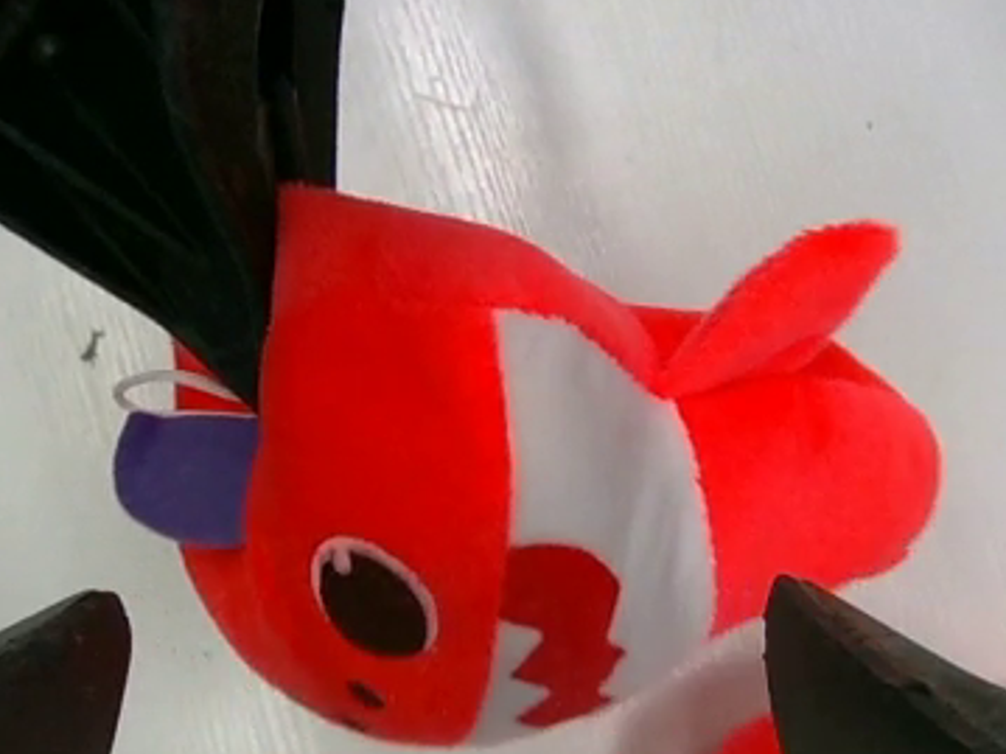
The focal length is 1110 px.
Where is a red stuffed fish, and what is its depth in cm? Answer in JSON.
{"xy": [505, 489], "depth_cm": 18.1}
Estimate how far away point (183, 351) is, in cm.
23.6
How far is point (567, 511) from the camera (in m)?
0.188
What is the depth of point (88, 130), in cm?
18.7
